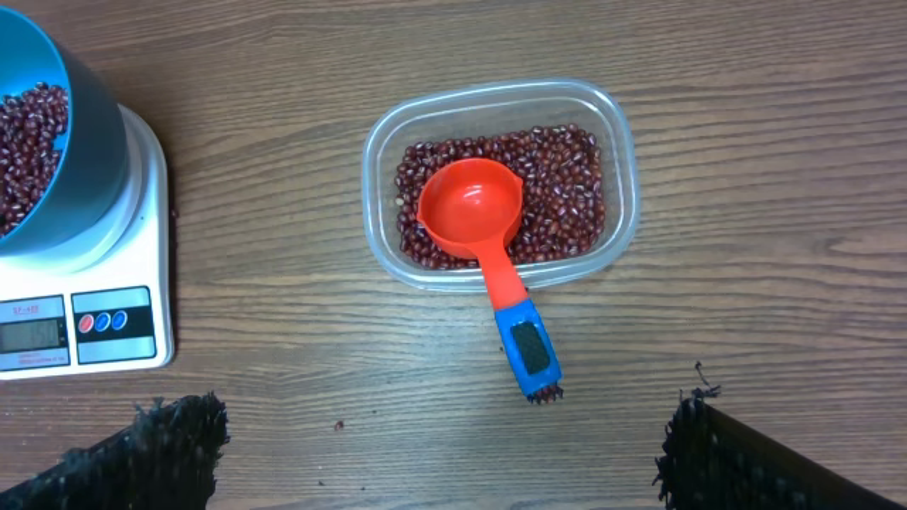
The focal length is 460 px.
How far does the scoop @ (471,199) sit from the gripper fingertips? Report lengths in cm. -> 22.3 centimetres
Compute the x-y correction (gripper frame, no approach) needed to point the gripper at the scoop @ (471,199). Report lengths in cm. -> right 1.3 centimetres and down 2.3 centimetres
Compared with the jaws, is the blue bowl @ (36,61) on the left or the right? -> left
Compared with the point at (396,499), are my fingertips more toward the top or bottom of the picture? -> top
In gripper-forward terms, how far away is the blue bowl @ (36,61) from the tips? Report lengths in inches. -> 11.3 inches
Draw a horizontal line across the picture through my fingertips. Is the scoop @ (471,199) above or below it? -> above
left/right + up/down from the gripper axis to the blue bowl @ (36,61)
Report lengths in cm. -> left 30.5 centimetres and up 6.0 centimetres
